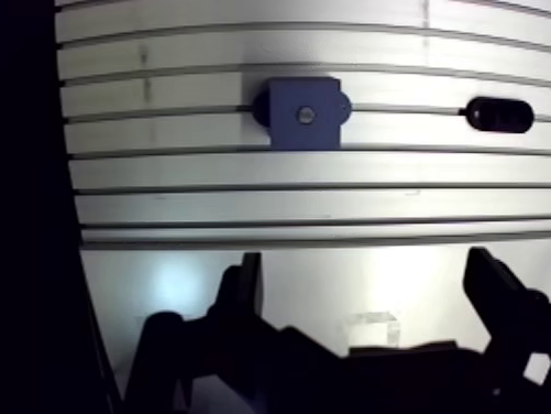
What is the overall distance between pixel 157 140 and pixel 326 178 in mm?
218

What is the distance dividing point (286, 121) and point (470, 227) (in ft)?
1.029

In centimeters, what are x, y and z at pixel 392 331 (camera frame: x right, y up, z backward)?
(17.6, -19.0, -60.5)

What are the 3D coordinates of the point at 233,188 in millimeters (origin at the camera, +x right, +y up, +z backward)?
(-53, 23, -540)

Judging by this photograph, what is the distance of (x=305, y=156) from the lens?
52.1 cm

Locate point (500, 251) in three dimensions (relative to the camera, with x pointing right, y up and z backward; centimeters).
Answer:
(33.0, -6.5, -55.4)

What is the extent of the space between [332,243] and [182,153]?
22.9 cm

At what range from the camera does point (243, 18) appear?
46.1 centimetres

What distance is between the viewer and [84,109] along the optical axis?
19.55 inches

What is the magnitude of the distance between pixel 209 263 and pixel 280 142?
206 mm

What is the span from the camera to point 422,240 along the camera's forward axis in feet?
1.829

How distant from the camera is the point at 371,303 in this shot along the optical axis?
1.923 ft

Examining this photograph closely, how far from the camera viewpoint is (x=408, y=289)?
0.578 m

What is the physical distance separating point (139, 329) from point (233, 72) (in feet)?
1.294

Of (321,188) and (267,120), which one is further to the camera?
(321,188)

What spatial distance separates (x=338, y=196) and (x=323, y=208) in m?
0.024

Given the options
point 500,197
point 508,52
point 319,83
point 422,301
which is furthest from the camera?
point 422,301

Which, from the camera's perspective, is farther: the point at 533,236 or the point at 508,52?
the point at 533,236

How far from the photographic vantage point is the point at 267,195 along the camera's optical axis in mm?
538

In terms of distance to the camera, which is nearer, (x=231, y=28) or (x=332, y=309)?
(x=231, y=28)

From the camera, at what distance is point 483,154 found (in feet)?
1.700

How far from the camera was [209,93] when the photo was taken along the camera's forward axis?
1.618 ft

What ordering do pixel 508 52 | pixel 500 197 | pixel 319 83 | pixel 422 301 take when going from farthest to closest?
pixel 422 301 → pixel 500 197 → pixel 508 52 → pixel 319 83
